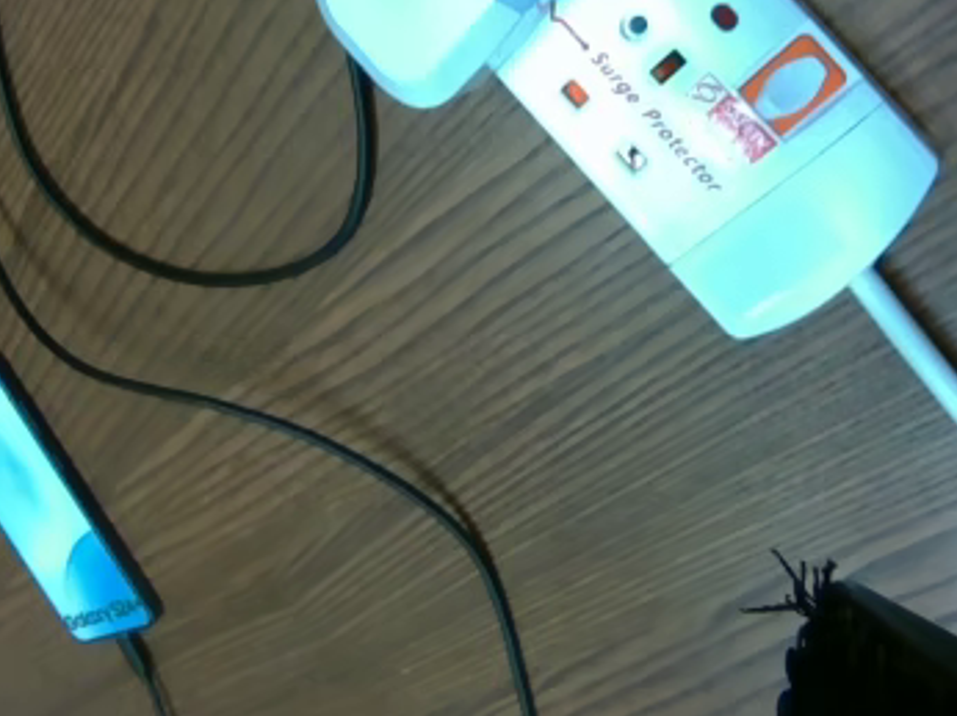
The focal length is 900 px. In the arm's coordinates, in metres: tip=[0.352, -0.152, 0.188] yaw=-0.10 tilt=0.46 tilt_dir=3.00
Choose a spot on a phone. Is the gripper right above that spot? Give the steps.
Phone: at (34, 493)
Where the gripper would land: (665, 200)
Error right in the picture ~ -0.286 m
Error up in the picture ~ -0.201 m
Picture right, in the arm's axes = (cos(yaw), sin(yaw)) = (cos(-0.10), sin(-0.10)) = (0.995, -0.100)
Picture up, in the arm's axes = (-sin(yaw), cos(yaw)) = (0.100, 0.995)
Move = error right * picture right + error up * picture up = -0.286 * (0.995, -0.100) + (-0.201) * (0.100, 0.995) = (-0.305, -0.171) m
Goal = tip + move = (0.352, -0.152) + (-0.305, -0.171) = (0.047, -0.323) m
Distance to move = sqrt((-0.305)**2 + (-0.171)**2) = 0.350 m
Lined up (within 0.02 m)? 0.350 >= 0.02, so no
